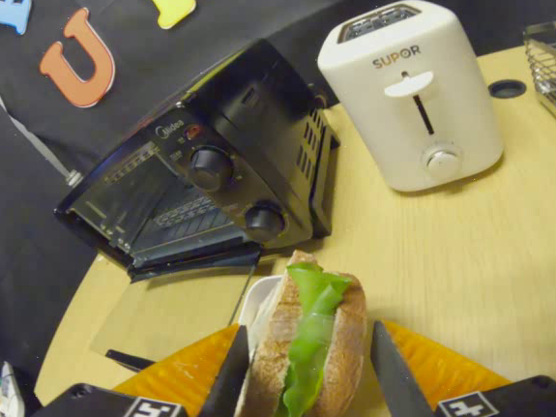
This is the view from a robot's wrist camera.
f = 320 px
<question>Which is farther from the spot the photo was taken from, the spot at (327, 141) or the spot at (525, 259)?</question>
<answer>The spot at (327, 141).</answer>
<question>Checking: how far is the spot at (136, 197) from my camera right now?</question>
<answer>Around 46.1 centimetres.</answer>
<question>So how far away from us is the spot at (454, 163) in this picture?</question>
<answer>Around 24.4 centimetres.</answer>
<question>depth of the spot at (400, 65)</question>
<answer>Around 19.6 centimetres.</answer>
